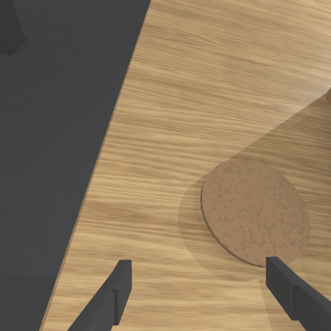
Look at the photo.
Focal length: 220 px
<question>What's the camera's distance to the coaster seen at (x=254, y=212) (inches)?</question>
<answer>Roughly 6.2 inches from the viewpoint.</answer>
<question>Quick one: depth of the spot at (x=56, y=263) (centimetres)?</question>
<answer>I'd estimate 90.4 centimetres.</answer>
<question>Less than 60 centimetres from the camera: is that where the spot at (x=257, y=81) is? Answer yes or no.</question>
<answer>yes</answer>
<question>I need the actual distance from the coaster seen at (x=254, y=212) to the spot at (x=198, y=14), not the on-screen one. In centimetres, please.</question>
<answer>That's roughly 33.4 centimetres.</answer>
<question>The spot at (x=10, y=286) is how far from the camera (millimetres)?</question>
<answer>The depth is 847 millimetres.</answer>
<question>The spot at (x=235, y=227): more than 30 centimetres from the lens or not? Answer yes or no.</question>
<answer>no</answer>
